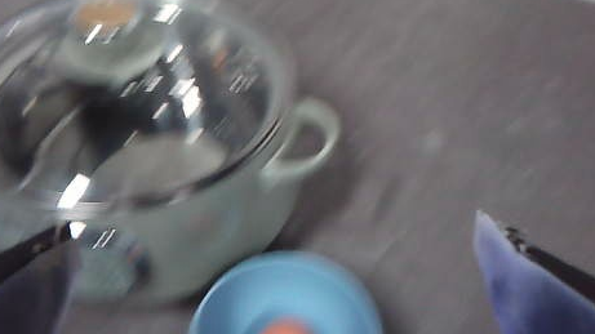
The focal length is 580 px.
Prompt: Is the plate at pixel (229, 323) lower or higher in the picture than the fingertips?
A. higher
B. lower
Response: B.

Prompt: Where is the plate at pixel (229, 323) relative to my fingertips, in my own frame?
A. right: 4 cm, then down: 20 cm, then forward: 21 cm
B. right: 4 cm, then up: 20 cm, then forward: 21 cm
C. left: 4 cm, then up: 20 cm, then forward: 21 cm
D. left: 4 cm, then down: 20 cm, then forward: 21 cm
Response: D.

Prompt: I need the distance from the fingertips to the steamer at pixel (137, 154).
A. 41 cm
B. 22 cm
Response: A.

